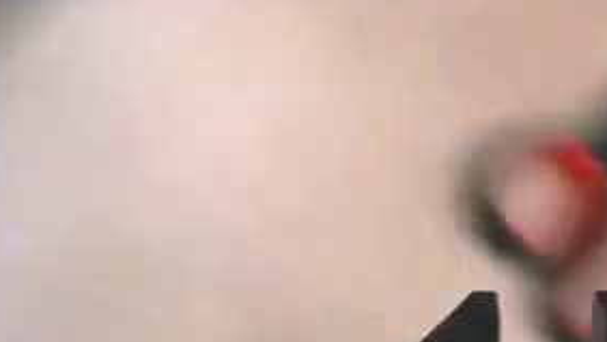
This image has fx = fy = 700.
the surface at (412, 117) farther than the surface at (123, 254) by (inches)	1.1
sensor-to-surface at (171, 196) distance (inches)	7.7
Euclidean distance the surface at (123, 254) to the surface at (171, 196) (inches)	0.7
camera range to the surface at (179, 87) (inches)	7.9
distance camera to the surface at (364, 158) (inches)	8.3
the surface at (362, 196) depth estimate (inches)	8.2
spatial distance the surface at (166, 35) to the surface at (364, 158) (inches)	2.5
